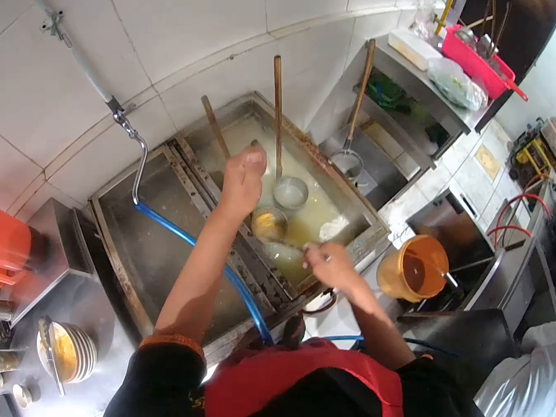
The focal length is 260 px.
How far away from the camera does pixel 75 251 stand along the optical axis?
2.025 ft

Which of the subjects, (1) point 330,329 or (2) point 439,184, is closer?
(1) point 330,329

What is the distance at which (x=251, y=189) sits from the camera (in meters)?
0.33

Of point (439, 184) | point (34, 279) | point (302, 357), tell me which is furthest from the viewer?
point (439, 184)

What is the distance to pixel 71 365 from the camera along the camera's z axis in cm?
38.4

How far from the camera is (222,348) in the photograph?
0.51 metres

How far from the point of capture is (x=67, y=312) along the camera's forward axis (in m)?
0.48

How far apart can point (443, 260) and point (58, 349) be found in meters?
1.60

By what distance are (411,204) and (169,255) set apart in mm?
1500

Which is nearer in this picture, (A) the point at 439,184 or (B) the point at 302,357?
(B) the point at 302,357

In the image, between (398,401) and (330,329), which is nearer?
(398,401)

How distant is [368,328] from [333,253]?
0.14 m

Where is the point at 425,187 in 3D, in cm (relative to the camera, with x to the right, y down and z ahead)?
(108.4, -16.5, 163.9)

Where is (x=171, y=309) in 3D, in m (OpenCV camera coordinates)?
(-0.147, 0.142, 0.316)

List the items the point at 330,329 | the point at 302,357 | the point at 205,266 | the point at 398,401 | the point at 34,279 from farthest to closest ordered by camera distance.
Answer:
the point at 330,329, the point at 34,279, the point at 205,266, the point at 302,357, the point at 398,401

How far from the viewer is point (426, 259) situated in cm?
122.2

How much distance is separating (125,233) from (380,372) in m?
0.72

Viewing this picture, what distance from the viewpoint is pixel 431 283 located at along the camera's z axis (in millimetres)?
1081

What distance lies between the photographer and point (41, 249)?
0.46m

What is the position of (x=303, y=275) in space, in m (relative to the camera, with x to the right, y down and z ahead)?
(0.059, 0.152, 0.568)

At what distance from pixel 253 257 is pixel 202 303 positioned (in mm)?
267

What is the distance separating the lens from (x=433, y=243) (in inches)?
49.22

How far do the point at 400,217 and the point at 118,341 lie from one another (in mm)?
1573
